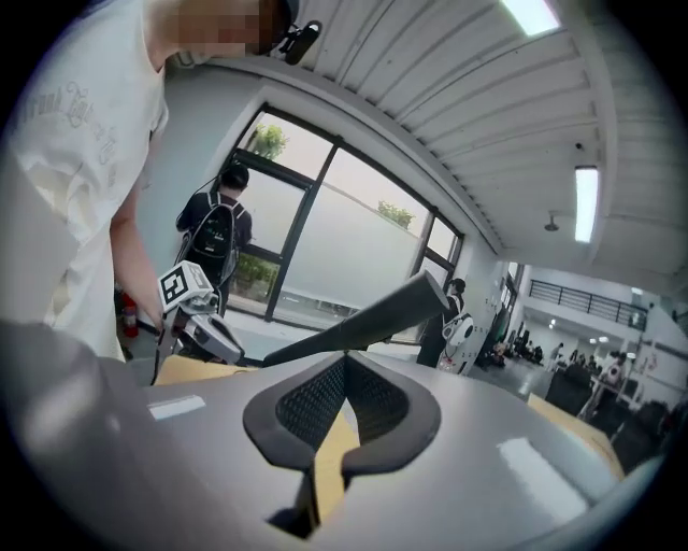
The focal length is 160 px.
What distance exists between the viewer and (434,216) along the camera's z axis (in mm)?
2243

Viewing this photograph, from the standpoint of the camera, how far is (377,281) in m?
2.12

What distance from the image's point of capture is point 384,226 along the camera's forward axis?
6.633 feet

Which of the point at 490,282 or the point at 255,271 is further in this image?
the point at 490,282

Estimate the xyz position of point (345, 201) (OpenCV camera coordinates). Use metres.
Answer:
(-0.013, -0.813, 1.782)

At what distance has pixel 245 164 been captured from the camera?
1.28 meters

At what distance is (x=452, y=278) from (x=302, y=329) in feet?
8.30

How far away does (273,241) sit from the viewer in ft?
5.11

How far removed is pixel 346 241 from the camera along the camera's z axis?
6.131 feet

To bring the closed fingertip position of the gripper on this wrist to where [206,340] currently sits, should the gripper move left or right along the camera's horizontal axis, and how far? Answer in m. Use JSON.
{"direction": "left", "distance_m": 0.209}

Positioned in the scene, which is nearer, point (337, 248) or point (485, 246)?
point (337, 248)

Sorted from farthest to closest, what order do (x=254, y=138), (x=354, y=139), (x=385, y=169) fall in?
(x=385, y=169)
(x=354, y=139)
(x=254, y=138)

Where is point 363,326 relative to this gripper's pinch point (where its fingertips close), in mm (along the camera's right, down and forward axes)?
(26, 8, 68)

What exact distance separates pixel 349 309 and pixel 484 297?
2022 mm

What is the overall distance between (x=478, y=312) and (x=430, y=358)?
1014 mm

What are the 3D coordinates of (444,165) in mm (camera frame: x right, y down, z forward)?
(1253, -1370, 1666)

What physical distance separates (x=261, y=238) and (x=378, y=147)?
5.268ft

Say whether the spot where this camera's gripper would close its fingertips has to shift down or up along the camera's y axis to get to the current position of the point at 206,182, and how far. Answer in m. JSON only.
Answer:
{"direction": "up", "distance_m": 0.838}

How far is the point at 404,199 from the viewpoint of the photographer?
2097 mm

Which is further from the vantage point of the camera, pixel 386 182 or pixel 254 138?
pixel 386 182

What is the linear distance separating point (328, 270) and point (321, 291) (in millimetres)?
251

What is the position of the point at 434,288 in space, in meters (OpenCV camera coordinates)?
(0.078, 0.015, 0.133)

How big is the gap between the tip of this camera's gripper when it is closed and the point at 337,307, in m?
1.91

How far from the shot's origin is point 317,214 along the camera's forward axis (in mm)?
1695

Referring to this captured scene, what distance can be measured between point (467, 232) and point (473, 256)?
1.493ft

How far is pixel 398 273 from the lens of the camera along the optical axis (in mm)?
2226

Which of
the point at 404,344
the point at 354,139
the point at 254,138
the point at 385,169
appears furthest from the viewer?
the point at 404,344
